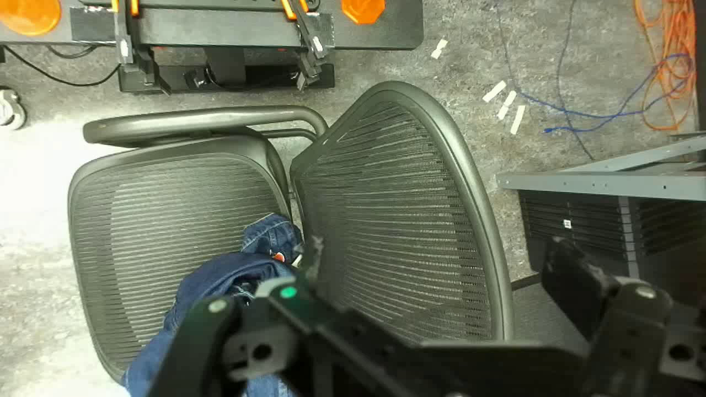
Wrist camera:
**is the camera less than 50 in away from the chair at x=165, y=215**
yes

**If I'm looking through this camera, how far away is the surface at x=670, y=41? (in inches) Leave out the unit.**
64.2

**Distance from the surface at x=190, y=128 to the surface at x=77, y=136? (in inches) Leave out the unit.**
23.6

